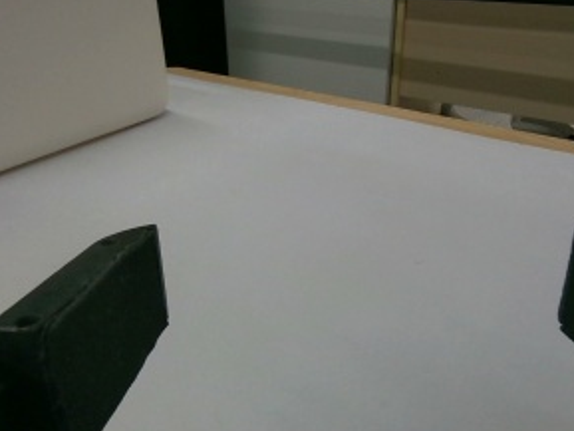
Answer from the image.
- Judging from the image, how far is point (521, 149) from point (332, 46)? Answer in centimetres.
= 132.0
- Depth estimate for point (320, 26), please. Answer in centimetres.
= 156.1
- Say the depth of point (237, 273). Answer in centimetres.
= 24.5
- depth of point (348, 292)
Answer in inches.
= 8.9
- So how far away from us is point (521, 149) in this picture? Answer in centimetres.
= 37.4
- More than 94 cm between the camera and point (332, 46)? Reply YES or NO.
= YES
